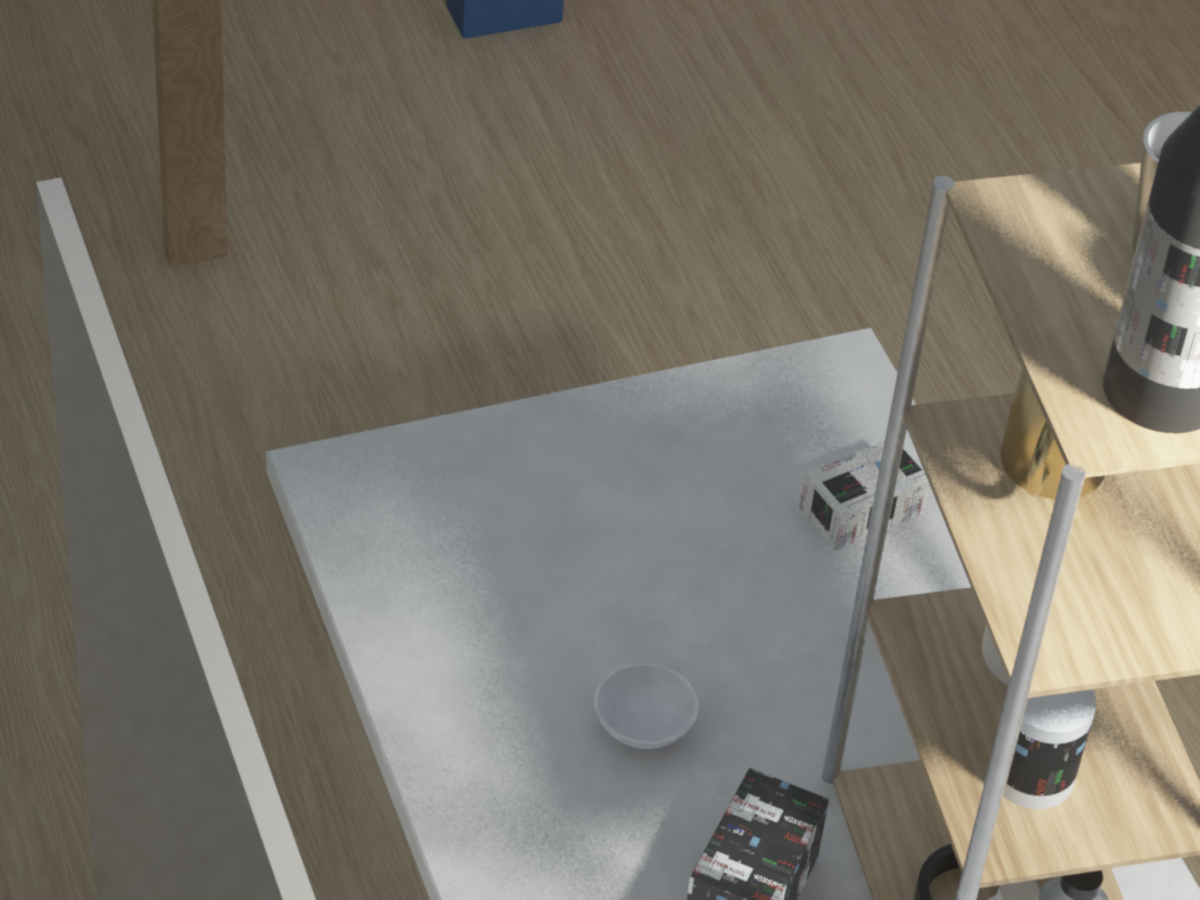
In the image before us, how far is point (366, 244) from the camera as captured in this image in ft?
12.595

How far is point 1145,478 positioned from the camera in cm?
218.3

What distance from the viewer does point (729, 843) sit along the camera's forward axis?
2.374 meters

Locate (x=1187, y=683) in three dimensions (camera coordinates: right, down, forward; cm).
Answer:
(64.8, 25.7, 342.9)

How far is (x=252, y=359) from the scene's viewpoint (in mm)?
3686

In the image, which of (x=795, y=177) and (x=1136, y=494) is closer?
(x=1136, y=494)

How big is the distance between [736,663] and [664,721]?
0.304 ft

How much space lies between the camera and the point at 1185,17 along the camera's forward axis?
4267mm

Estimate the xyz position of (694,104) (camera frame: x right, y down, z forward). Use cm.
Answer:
(12.4, -45.2, 406.8)

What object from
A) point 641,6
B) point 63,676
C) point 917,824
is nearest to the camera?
point 917,824

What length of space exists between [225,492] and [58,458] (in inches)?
7.80

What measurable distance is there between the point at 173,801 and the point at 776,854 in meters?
0.468

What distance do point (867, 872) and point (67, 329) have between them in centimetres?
76.1

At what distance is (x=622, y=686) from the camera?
100.66 inches

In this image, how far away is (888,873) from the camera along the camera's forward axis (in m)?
2.453

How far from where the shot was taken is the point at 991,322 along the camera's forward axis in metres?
3.815

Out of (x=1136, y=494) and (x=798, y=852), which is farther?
(x=798, y=852)
